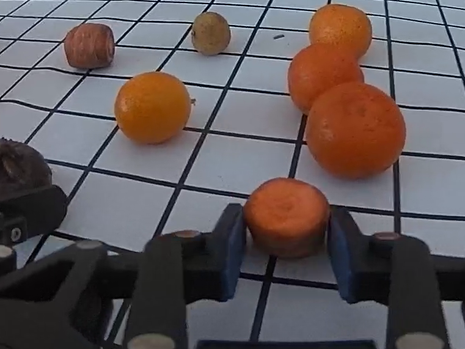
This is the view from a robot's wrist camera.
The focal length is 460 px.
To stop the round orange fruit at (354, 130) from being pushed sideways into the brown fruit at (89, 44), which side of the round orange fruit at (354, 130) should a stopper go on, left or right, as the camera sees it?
Left
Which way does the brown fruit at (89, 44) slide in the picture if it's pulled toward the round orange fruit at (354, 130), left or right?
Right
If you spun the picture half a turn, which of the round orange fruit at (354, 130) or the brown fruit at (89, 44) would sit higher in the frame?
The round orange fruit
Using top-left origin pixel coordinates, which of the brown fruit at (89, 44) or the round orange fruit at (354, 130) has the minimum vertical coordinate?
The brown fruit
